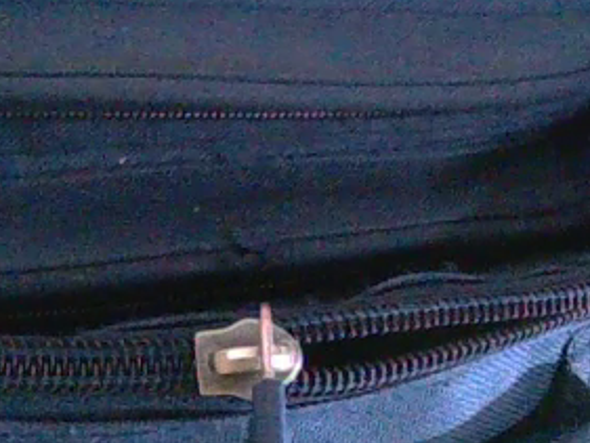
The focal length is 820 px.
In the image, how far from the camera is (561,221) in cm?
18.3

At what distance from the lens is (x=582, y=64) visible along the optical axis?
19.3 centimetres

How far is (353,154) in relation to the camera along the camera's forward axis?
0.561ft

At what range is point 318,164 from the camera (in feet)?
0.551

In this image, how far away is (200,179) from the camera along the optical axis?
160 mm

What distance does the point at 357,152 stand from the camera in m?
0.172

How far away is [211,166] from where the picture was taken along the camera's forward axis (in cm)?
16.1

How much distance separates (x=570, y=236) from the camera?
0.183 metres
